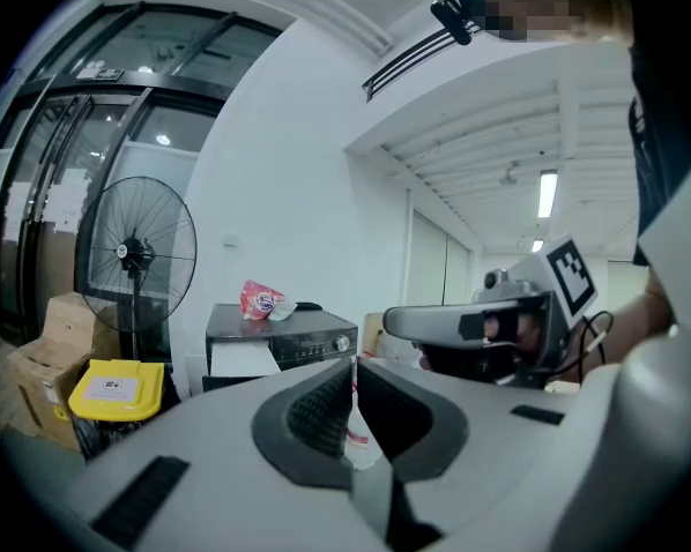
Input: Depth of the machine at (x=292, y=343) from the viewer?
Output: Around 23.2 in.
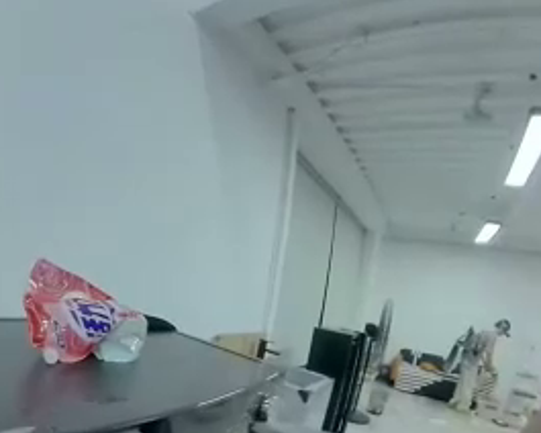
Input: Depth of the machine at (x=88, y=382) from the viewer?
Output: Around 13.1 in.
